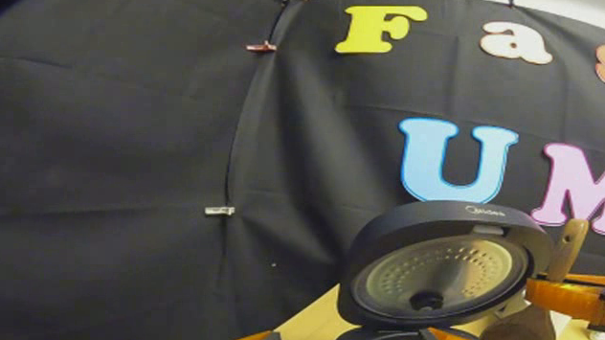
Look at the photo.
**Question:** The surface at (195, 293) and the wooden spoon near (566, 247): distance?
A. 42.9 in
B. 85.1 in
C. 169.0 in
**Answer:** A

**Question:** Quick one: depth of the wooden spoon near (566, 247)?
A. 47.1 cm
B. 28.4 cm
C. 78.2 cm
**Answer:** B

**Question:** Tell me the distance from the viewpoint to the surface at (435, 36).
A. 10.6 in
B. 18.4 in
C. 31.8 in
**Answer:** C

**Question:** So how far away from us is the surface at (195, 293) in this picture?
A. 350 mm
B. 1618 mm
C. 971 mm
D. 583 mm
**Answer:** C

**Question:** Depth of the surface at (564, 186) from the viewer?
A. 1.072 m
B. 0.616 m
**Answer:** B

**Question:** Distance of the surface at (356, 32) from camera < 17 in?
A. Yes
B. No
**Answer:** B

